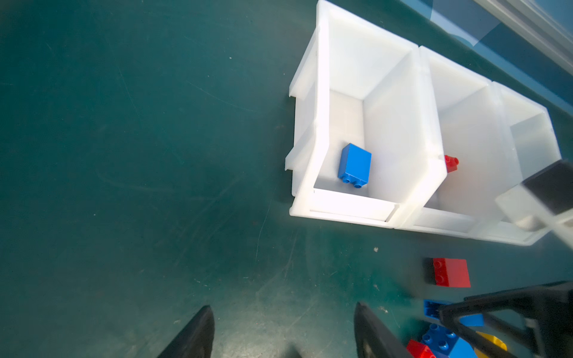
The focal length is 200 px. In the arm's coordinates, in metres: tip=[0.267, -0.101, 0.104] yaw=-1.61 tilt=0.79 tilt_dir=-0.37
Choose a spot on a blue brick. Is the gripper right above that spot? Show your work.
Blue brick: pixel (353, 169)
Spot straight below the gripper: (247, 281)
Gap right in the image ≈ 0.109 m
Gap up in the image ≈ 0.106 m
Image right, in the arm's axes = (cos(yaw), sin(yaw)) = (cos(-1.61), sin(-1.61)) = (-0.039, -0.999)
Image up, in the arm's axes = (-sin(yaw), cos(yaw)) = (0.999, -0.039)
Move = gap right × image right + gap up × image up = 0.109 × (-0.039, -0.999) + 0.106 × (0.999, -0.039) = (0.102, -0.113) m
Goal = tip + move = (0.267, -0.101) + (0.102, -0.113) = (0.369, -0.214) m
Distance to move = √(0.102² + (-0.113)²) = 0.152 m
Lined up (within 0.02 m)? 0.152 ≥ 0.02, so no
